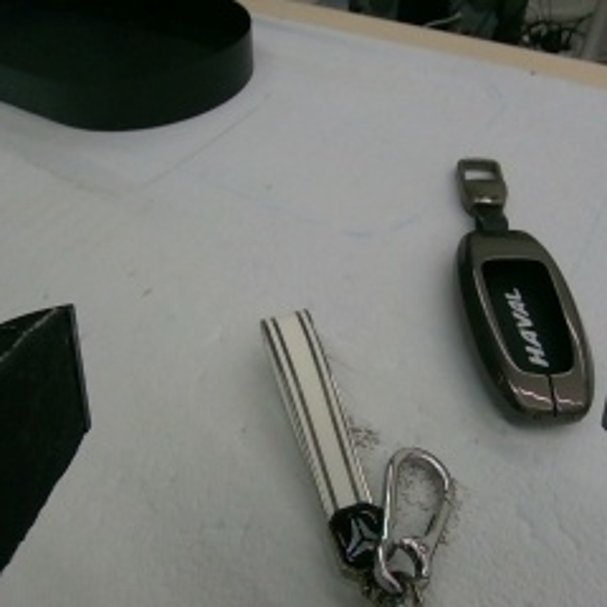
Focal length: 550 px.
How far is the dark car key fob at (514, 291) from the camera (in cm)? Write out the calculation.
True size ≈ 3.9 cm
Edges: (466, 309), (561, 274)
Apparent size = √((561 - 466)² + (309 - 274)²) = 101 px
Depth = focal length · true size / apparent size = 550 · 3.9 / 101 = 21.2 cm
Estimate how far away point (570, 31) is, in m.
1.766
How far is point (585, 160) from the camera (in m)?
0.287
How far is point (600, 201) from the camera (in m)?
0.264
